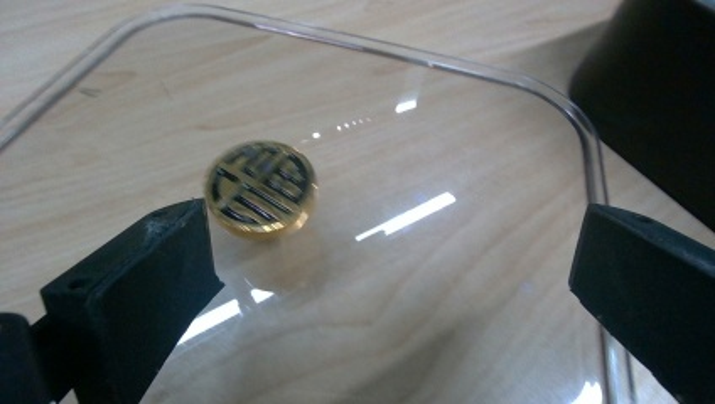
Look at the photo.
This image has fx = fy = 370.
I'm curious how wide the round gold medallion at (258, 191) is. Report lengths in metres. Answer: 0.032 meters
